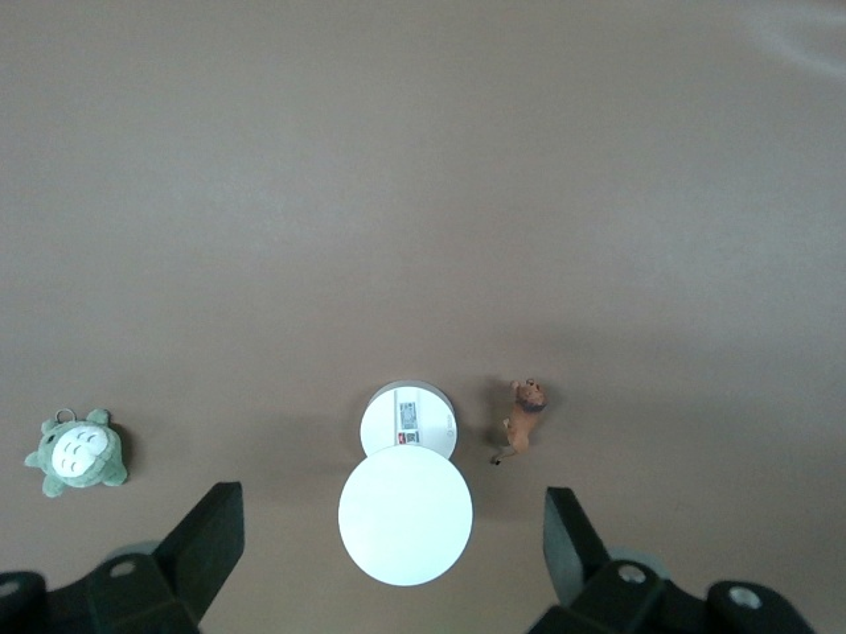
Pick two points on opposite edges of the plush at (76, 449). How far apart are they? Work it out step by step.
Actual size: about 11.5 cm
Edge pixels: (26, 459), (119, 442)
Size in the image = sqrt((119 - 26)^2 + (459 - 442)^2) = 95 px
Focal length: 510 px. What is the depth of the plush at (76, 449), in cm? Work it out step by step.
Depth = focal length * actual size / size in the image = 510 * 11.5 / 95 = 61.7 cm
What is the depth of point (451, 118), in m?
0.612
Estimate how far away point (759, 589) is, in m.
0.097
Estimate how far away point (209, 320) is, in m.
0.643
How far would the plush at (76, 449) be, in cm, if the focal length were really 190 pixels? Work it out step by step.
Depth = focal length * actual size / size in the image = 190 * 11.5 / 95 = 23.0 cm
